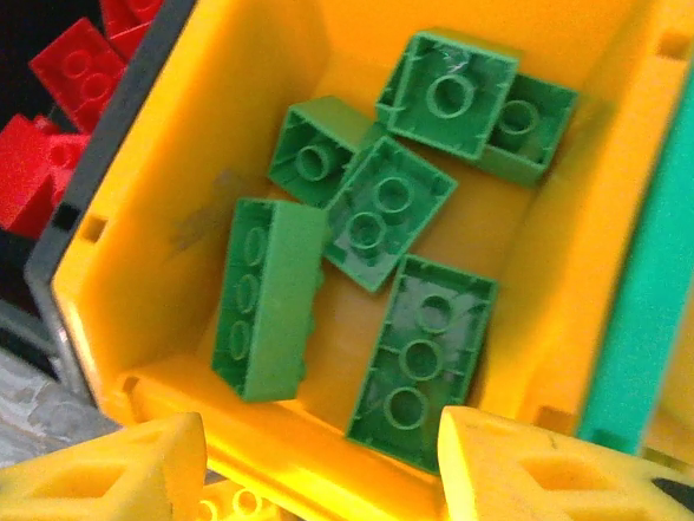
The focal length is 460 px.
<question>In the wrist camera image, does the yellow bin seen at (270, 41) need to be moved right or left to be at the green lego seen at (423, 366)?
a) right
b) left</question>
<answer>a) right</answer>
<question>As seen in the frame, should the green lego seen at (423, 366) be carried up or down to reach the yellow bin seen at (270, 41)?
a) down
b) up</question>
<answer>b) up</answer>
